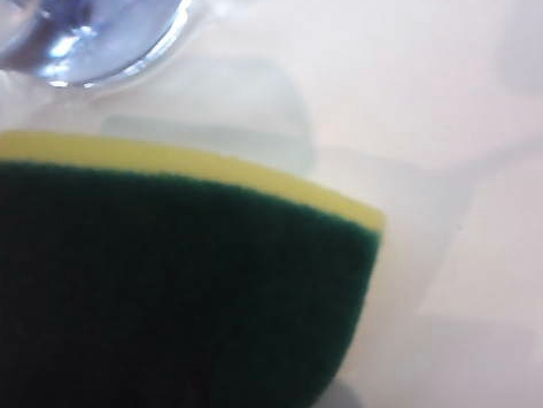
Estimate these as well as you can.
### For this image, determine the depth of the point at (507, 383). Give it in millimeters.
85 mm

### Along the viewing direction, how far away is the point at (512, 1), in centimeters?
8.4 cm

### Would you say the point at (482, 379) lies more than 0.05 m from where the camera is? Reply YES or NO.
YES

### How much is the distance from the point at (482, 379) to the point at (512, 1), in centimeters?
6.1 cm

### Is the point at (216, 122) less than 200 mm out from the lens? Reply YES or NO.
YES

